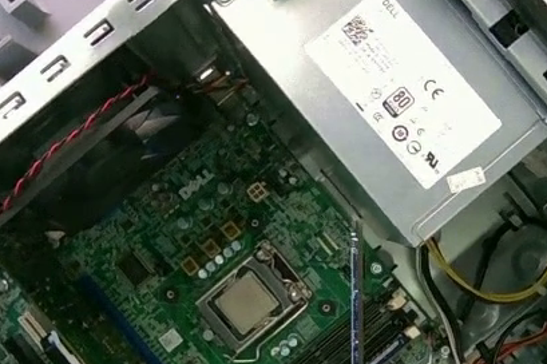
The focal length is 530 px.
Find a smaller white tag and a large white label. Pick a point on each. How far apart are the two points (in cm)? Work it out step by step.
Smaller white tag: at (470, 178), depth ≈ 22.0 cm
Large white label: at (377, 56), depth ≈ 22.1 cm
Difference across the image ≈ 6.4 cm
Depth difference = 22.1 - 22.0 = 0.1 cm
Total distance = sqrt(difference across the image^2 + depth difference^2) = sqrt(6.4^2 + 0.1^2) = 6.4 cm
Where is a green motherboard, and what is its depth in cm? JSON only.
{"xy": [178, 328], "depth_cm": 35.8}
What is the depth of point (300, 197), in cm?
36.2
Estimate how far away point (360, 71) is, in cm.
22.1
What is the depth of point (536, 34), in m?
0.21
